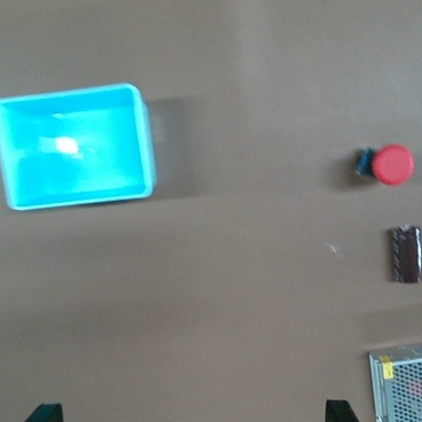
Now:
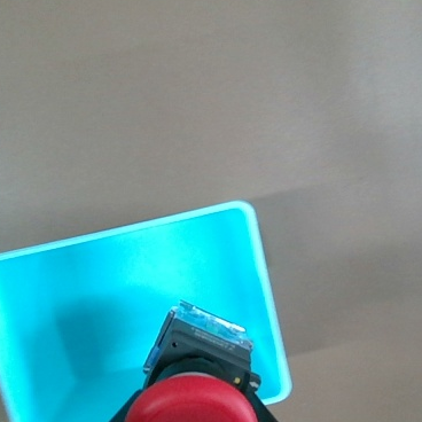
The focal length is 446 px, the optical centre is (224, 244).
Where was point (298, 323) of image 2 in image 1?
[181, 179]
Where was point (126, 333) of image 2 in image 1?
[81, 171]
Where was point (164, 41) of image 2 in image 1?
[117, 2]
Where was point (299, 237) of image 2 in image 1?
[186, 126]
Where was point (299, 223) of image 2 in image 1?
[186, 116]
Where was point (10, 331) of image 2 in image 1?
[14, 147]
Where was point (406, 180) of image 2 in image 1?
[252, 98]
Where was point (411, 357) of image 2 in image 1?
[249, 210]
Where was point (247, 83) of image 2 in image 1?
[162, 30]
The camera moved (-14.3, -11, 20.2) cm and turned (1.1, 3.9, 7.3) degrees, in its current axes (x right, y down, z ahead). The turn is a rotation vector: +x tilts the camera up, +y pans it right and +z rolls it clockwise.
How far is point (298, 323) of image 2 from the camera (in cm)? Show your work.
Match in image 1: (181, 179)
Lens distortion: small
Without the rotation = (181, 179) rotated by (-1.1, -3.9, -7.3) degrees = (143, 195)
Shift in x = 143 - 298 = -155 px
Pixels from centre = 143 - 224 = -81 px
Depth = (focal length * move right - pixels from centre * move ahead) / shift = (446 * (-14.3) - (-81) * 20.2) / (-155) = (-6377.8 - (-1636.2)) / (-155) = -4741.6 / (-155) = 30.6 cm
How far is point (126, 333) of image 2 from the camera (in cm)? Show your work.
Match in image 1: (81, 171)
Lens distortion: small
Without the rotation = (81, 171) rotated by (-1.1, -3.9, -7.3) degrees = (39, 199)
Shift in y = 199 - 333 = -134 px
Pixels from centre = 199 - 244 = -45 px
Depth = (focal length * move down - pixels from centre * move ahead) / shift = (446 * (-11) - (-45) * 20.2) / (-134) = (-4906 - (-909)) / (-134) = -3997 / (-134) = 29.8 cm
